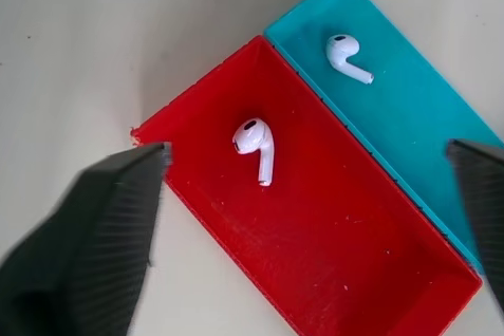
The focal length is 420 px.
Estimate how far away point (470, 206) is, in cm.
9.2
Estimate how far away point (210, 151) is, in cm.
24.5
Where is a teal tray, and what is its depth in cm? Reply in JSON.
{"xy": [405, 116], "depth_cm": 27.1}
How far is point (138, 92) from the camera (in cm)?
24.8
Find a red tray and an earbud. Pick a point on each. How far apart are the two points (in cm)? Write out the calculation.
Red tray: pixel (332, 242), depth: about 24.8 cm
Earbud: pixel (341, 47), depth: about 26.0 cm
Difference across the image: about 11.9 cm
Depth difference = 26.0 - 24.8 = 1.2 cm
Straight-line distance = sqrt(difference across the image^2 + depth difference^2) = sqrt(11.9^2 + 1.2^2) = 12.0 cm
